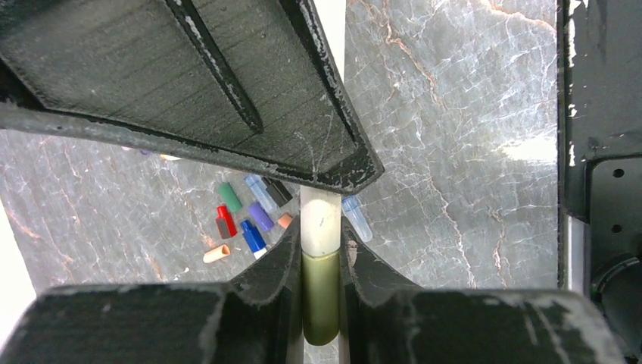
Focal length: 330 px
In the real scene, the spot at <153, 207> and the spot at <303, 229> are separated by 343 mm, point to point.
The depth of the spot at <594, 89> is 218 mm.
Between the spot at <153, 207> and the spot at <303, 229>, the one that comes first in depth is the spot at <303, 229>.
